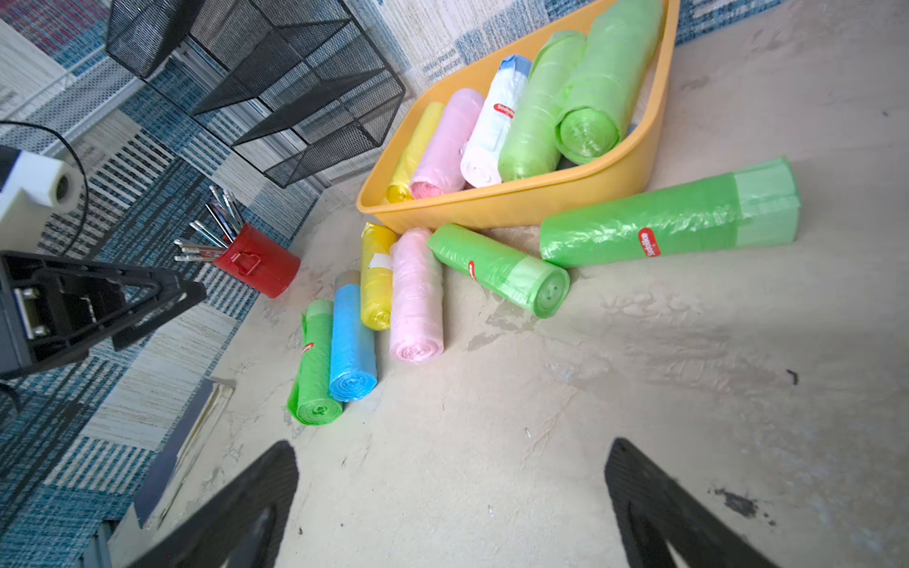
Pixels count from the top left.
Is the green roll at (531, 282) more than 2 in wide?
No.

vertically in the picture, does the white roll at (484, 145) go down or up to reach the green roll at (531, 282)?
Down.

